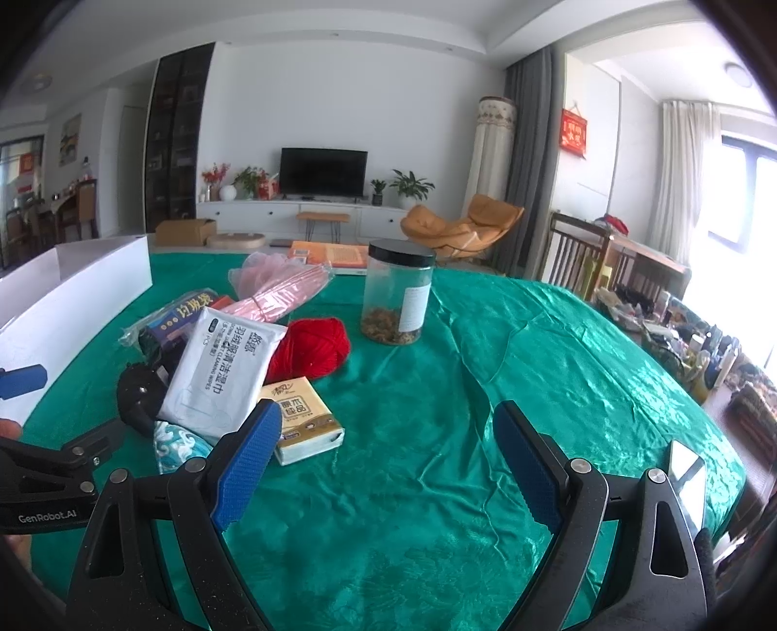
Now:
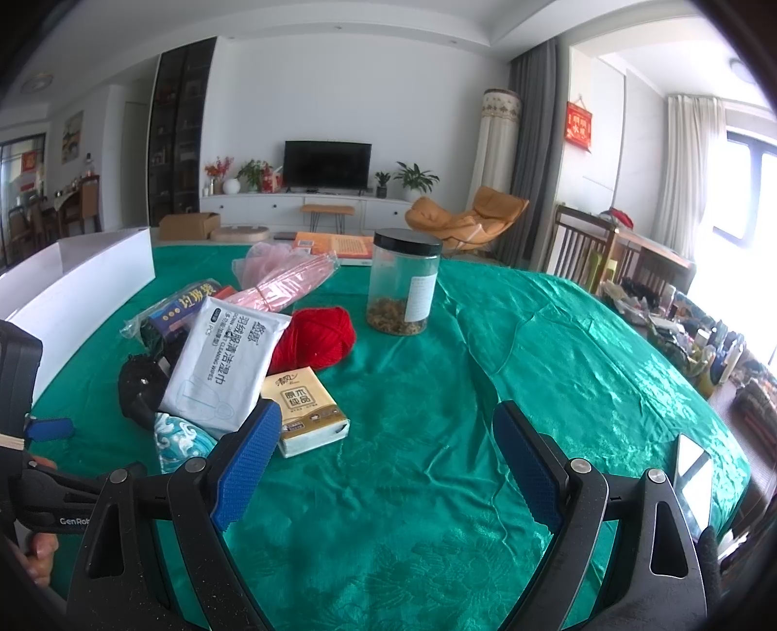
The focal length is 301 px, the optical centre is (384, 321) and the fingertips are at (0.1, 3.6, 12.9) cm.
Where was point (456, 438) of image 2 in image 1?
[449, 445]
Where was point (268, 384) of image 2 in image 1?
[265, 393]
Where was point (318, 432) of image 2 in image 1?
[314, 440]
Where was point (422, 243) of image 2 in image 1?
[415, 255]
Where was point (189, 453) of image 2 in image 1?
[188, 458]
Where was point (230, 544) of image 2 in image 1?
[229, 545]
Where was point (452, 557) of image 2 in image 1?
[445, 561]
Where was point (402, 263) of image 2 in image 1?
[396, 274]
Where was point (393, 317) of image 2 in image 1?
[387, 327]
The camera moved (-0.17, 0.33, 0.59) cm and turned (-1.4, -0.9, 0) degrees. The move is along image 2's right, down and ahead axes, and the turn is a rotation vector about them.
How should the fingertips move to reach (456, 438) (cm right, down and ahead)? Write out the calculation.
Match in image 1: (449, 445)
Lens distortion: small
With the camera's turn undone = (449, 445) rotated by (1.4, 0.9, 0) degrees = (453, 437)
Disparity in x = 453 - 456 = -3 px, too small to triangulate
Depth ~ 23.4 cm
Right of the camera ~ 6.1 cm
Down from the camera ~ 9.8 cm
From the fingertips = (right, down, depth) - fingertips = (6.1, 9.8, 23.4) - (0.1, 3.6, 12.9) = (6.0, 6.2, 10.5) cm
Would the fingertips close on that exact spot? no
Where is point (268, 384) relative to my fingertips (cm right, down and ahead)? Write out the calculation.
Match in image 1: (265, 393)
Lens distortion: small
With the camera's turn undone = (265, 393) rotated by (1.4, 0.9, 0) degrees = (271, 385)
Disparity in x = 271 - 268 = 3 px, too small to triangulate
Depth ~ 23.1 cm
Right of the camera ~ -9.5 cm
Down from the camera ~ 5.2 cm
From the fingertips = (right, down, depth) - fingertips = (-9.5, 5.2, 23.1) - (0.1, 3.6, 12.9) = (-9.6, 1.6, 10.2) cm
Would the fingertips close on that exact spot? no
